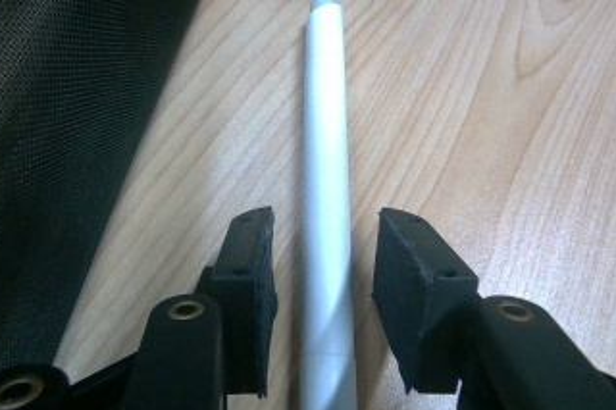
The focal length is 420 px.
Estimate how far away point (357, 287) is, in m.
0.111
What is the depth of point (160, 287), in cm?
11.1
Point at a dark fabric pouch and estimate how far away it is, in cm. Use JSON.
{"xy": [2, 193], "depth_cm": 8.0}
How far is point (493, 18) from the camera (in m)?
0.153
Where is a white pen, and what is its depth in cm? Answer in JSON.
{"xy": [326, 193], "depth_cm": 11.2}
